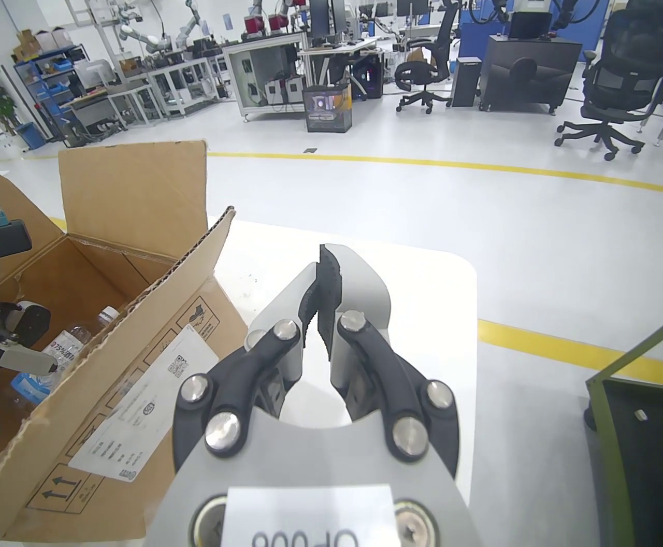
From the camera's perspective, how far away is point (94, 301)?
40.5cm

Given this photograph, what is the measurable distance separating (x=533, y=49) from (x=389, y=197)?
7.971 feet

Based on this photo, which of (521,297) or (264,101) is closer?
(521,297)

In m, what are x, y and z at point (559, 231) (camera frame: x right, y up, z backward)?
(1.266, 0.180, -1.255)

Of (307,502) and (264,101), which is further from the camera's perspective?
(264,101)

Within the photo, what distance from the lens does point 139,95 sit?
389.2 centimetres

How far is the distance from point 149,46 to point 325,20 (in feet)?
10.717

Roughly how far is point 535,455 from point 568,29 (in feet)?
12.785

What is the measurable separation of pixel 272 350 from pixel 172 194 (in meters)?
0.216

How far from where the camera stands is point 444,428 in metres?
0.062

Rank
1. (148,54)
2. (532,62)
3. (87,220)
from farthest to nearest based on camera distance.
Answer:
(148,54) > (532,62) > (87,220)

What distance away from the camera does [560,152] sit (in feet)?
5.994

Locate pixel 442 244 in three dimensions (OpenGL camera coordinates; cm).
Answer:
(62.3, 10.4, -129.4)

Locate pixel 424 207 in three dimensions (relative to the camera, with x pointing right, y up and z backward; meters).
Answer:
(0.629, 0.357, -1.540)

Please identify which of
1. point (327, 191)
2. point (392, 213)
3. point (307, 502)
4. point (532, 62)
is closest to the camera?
point (307, 502)

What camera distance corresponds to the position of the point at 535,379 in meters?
0.759

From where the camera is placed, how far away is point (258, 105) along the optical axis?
10.878 ft

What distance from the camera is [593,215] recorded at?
4.305 feet

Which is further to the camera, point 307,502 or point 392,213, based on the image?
point 392,213

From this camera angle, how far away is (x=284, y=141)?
262.5 centimetres

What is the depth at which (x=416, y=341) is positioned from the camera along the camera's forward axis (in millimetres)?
327

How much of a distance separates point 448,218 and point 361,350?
1.563 meters

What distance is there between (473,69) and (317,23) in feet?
5.835
